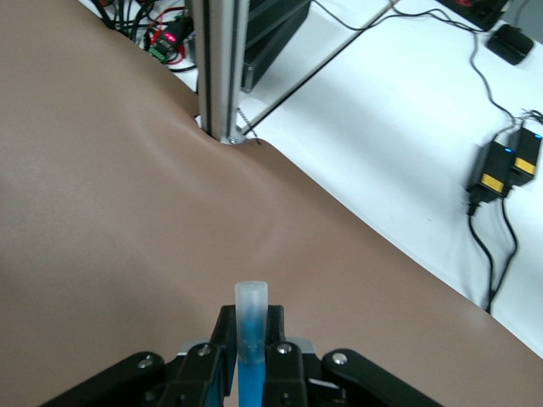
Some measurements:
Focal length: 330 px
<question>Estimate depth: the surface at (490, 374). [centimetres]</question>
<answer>about 41.8 cm</answer>
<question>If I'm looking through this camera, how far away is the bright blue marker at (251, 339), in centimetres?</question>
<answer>about 14.8 cm</answer>
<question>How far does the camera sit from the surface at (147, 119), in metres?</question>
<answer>about 0.489 m</answer>
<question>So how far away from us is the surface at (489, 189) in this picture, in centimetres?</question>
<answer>about 51.7 cm</answer>
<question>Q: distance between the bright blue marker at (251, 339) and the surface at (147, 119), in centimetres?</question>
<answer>about 42.9 cm</answer>
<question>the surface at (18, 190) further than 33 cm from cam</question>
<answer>yes</answer>
